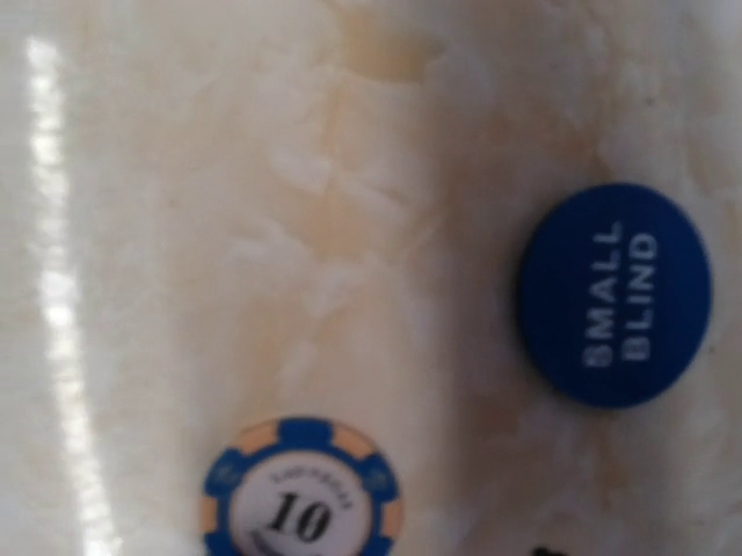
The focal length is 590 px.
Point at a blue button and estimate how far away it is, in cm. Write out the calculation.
Position in the image: (615, 284)
Endpoints: (614, 184), (614, 407)
Apparent size = 407 - 184 = 223 px
True size ~ 4.8 cm
Distance = focal length * true size / apparent size = 590 * 4.8 / 223 = 12.7 cm
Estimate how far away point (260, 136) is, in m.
0.11
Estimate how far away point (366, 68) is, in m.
0.11
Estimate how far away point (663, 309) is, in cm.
12.2
